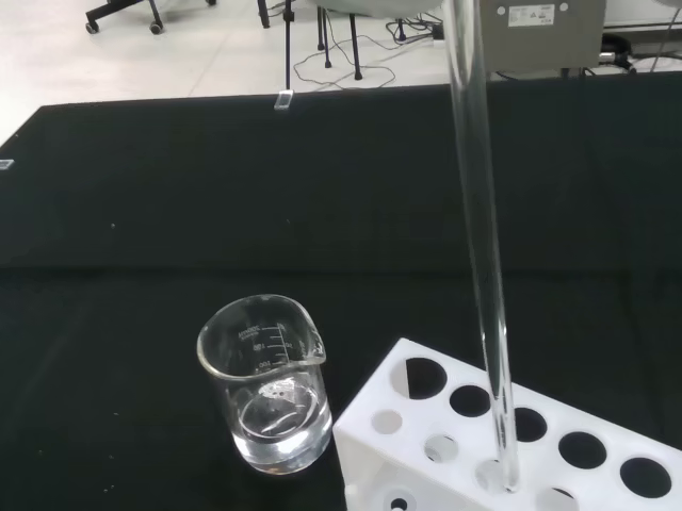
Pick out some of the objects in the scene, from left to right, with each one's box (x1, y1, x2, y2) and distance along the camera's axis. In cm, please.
1. clear glass beaker: [197, 295, 331, 475], 43.0 cm
2. white test tube rack: [334, 339, 682, 511], 31.8 cm
3. gray metal box: [480, 0, 606, 71], 213.5 cm

